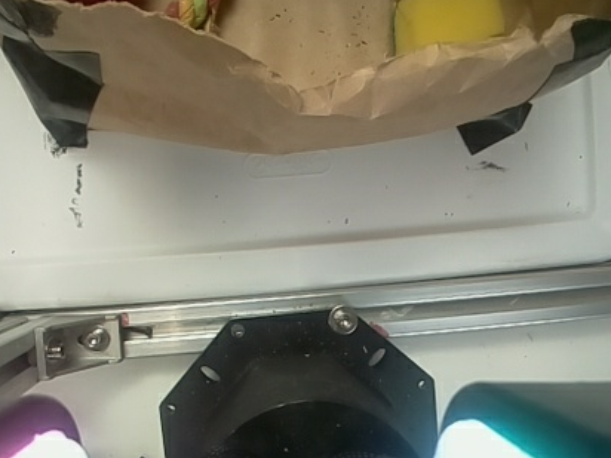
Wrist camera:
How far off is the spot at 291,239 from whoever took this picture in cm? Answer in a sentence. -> The spot at 291,239 sits 27.1 centimeters from the camera.
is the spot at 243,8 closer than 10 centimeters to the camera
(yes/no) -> no
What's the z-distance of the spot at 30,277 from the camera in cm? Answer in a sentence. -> The estimated depth of the spot at 30,277 from the camera is 25.2 centimeters.
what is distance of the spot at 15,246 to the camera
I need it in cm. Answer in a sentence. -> The spot at 15,246 sits 25.2 centimeters from the camera.
